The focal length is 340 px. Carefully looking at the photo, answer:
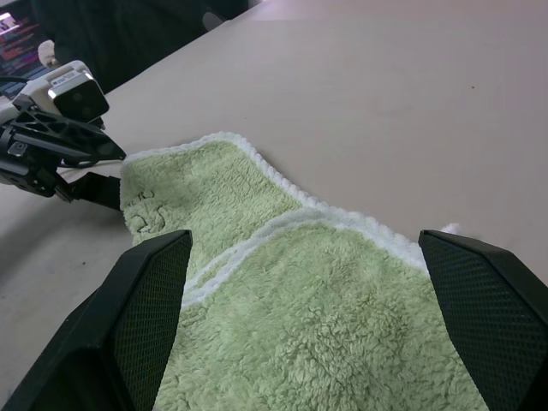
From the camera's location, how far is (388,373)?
0.12 metres

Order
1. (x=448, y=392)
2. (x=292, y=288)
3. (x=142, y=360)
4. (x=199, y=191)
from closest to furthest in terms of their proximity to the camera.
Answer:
(x=142, y=360) → (x=448, y=392) → (x=292, y=288) → (x=199, y=191)

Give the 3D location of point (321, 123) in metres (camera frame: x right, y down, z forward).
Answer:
(0.041, -0.065, 0.267)

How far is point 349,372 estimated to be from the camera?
12.1 centimetres

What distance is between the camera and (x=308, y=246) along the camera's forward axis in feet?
0.56

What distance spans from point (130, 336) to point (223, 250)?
0.430 ft

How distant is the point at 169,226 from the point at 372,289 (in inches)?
5.64

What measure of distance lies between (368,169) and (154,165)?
6.48 inches

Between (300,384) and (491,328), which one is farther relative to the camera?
(300,384)

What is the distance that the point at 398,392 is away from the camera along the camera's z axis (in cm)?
11.5

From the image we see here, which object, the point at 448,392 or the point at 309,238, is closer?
the point at 448,392

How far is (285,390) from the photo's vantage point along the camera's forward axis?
0.12 metres

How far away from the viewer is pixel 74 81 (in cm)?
28.0

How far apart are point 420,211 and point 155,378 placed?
0.15 metres

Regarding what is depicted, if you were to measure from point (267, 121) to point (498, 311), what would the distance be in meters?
0.25

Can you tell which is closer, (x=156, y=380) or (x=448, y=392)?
(x=156, y=380)

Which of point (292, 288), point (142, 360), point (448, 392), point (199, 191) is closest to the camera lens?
point (142, 360)

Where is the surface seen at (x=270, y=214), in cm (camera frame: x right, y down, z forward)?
(0.0, 0.5, 20.1)

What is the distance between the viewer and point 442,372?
0.11m

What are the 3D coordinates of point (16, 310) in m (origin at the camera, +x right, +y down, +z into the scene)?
(-0.178, 0.074, 0.234)

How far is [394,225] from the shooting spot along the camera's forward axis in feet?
0.55

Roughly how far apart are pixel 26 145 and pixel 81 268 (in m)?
0.09

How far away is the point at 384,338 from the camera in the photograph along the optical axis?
0.412ft
